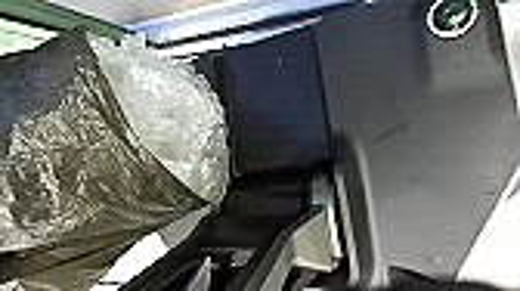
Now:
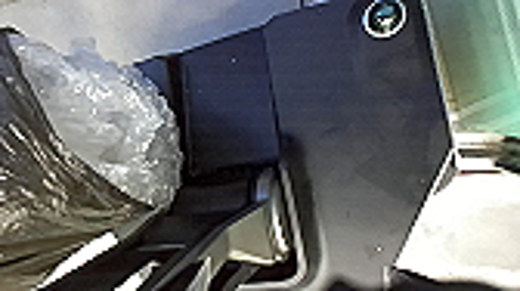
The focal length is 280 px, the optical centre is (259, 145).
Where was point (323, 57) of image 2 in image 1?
[380, 57]
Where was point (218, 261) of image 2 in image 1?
[285, 267]
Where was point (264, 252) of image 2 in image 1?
[323, 258]
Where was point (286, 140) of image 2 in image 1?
[338, 143]
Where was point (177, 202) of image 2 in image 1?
[227, 202]
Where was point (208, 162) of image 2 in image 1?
[252, 163]
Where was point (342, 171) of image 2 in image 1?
[398, 177]
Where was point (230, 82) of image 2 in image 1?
[277, 82]
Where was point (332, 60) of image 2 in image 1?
[390, 60]
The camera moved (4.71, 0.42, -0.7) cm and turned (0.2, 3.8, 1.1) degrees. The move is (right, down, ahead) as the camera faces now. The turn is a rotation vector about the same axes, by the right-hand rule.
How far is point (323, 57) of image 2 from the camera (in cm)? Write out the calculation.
In image 1: (380, 57)
Lens distortion: small
Without the rotation = (380, 57) rotated by (-0.2, -3.8, -1.1) degrees = (357, 58)
Shift in x = 357 - 323 = 34 px
Pixels from centre = 357 - 259 = 98 px
Depth = (focal length × move right - pixels from centre × move ahead) / shift = (280 × 4.71 - 98 × (-0.7)) / 34 = (1318.8 - (-68.6)) / 34 = 1387.4 / 34 = 40.8 cm
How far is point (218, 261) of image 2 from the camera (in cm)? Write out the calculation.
In image 1: (285, 267)
Lens distortion: small
Without the rotation = (285, 267) rotated by (-0.2, -3.8, -1.1) degrees = (269, 267)
Shift in x = 269 - 218 = 51 px
Pixels from centre = 269 - 259 = 10 px
Depth = (focal length × move right - pixels from centre × move ahead) / shift = (280 × 4.71 - 10 × (-0.7)) / 51 = (1318.8 - (-7)) / 51 = 1325.8 / 51 = 26.0 cm
